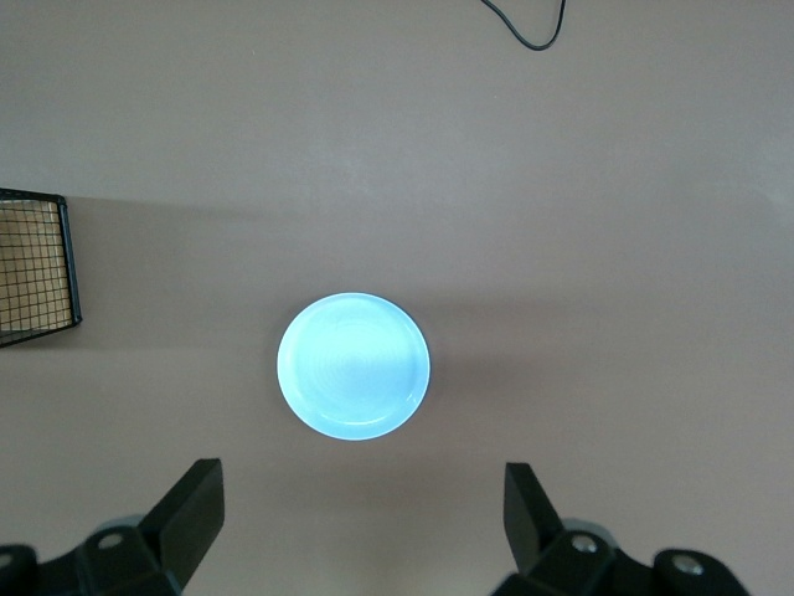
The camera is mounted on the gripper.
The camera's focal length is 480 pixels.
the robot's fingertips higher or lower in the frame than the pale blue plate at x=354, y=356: lower
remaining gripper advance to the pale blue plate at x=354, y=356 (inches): 17.0
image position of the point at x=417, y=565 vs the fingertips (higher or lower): lower
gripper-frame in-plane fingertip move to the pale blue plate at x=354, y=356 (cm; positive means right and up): -4.2, -6.2
